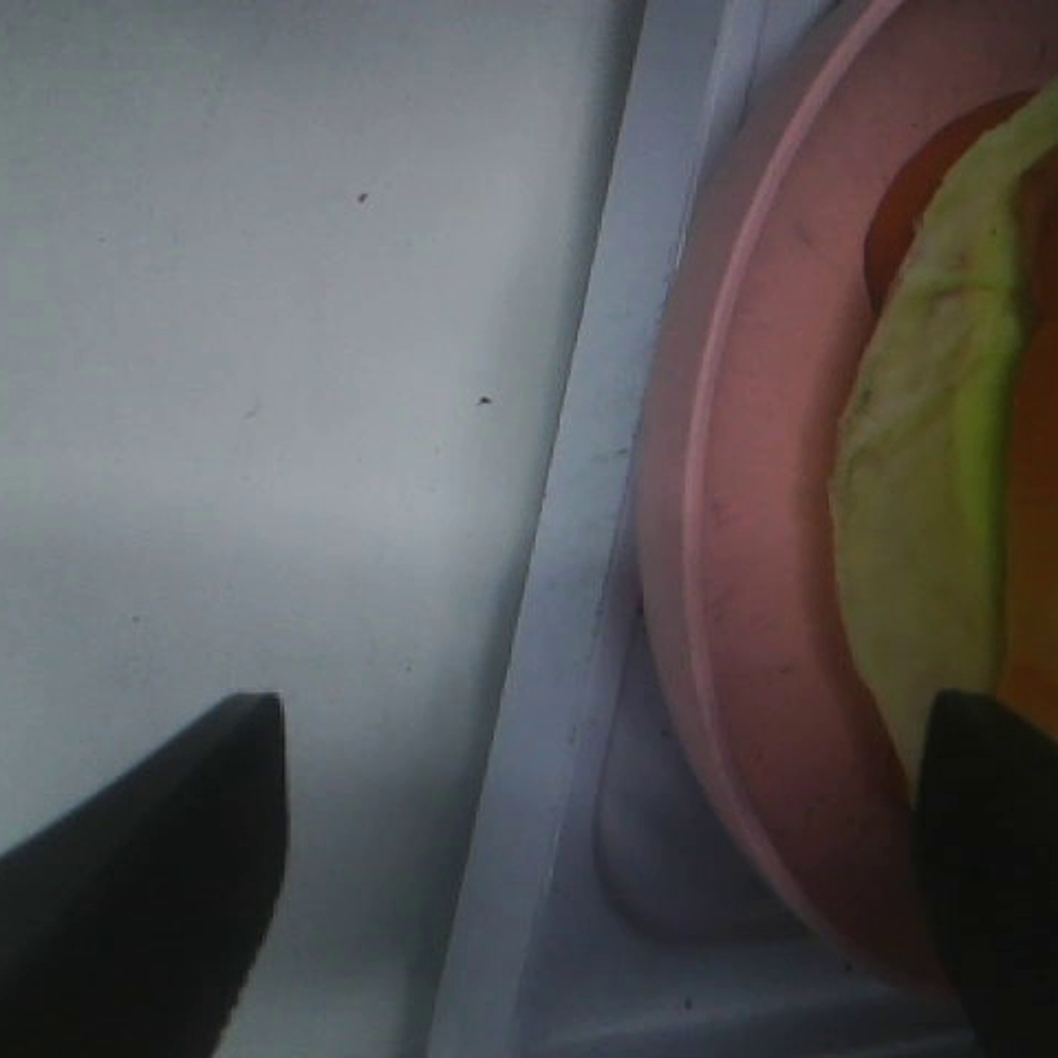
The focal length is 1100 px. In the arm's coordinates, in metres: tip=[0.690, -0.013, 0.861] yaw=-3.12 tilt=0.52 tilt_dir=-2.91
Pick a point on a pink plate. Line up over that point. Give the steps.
Pink plate: pixel (768, 320)
Going straight down, the gripper lands at: (308, 510)
Error right in the image ≈ 0.065 m
Error up in the image ≈ 0.041 m
Image right, in the arm's axes = (cos(yaw), sin(yaw)) = (cos(-3.12), sin(-3.12)) = (-1.000, -0.022)
Image up, in the arm's axes = (-sin(yaw), cos(yaw)) = (0.022, -1.000)
Move = error right · image right + error up · image up = 0.065 · (-1.000, -0.022) + 0.041 · (0.022, -1.000) = (-0.064, -0.042) m
New position = tip + move = (0.690, -0.013) + (-0.064, -0.042) = (0.626, -0.055) m
Length of the move = √((-0.064)² + (-0.042)²) = 0.077 m
Lined up before moving (within 0.02 m)? 0.077 ≥ 0.02, so no
